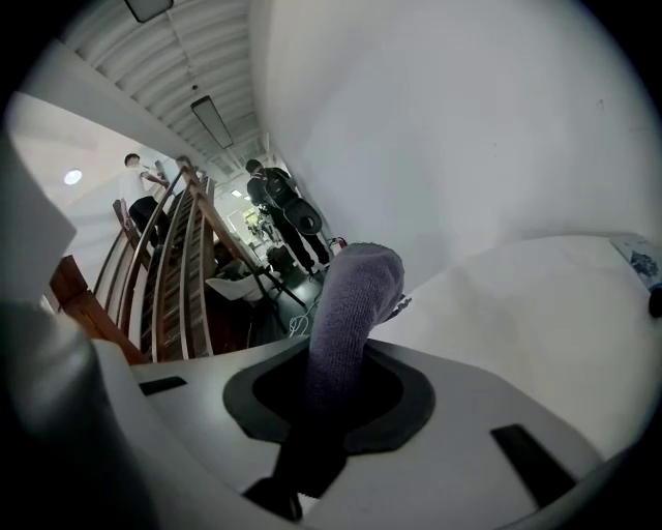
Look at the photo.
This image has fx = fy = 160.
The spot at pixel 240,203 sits 363.3 cm from the camera.
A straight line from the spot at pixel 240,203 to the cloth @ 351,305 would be 458.1 cm long.
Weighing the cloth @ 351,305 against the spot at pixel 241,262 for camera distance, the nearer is the cloth @ 351,305.
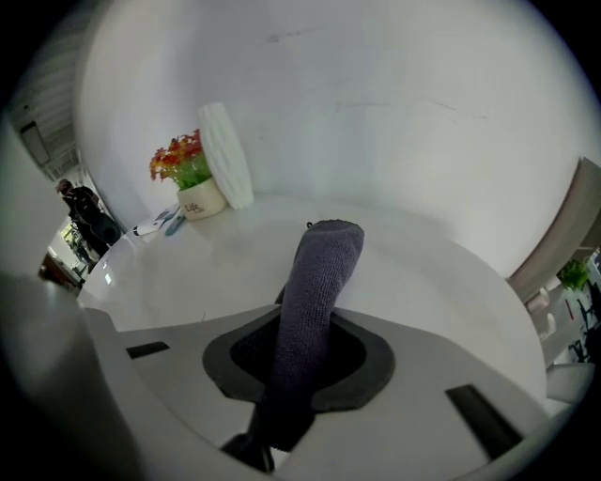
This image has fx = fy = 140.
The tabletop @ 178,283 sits 16.2 cm from the camera.
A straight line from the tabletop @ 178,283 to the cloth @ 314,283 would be 20.4 cm long.
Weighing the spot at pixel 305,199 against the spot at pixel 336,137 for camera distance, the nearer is the spot at pixel 336,137.
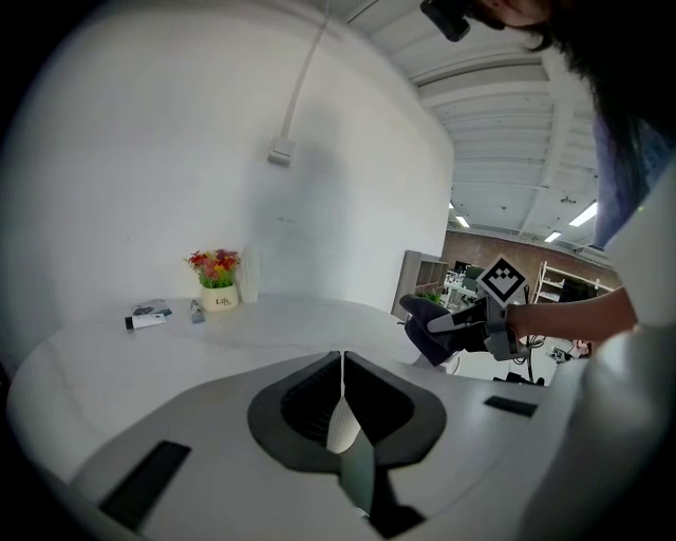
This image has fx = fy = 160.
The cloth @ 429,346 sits 28.5 cm from the camera.
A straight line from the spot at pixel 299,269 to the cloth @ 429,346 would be 58.1 cm long.
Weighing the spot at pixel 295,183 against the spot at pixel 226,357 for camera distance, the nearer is the spot at pixel 226,357.
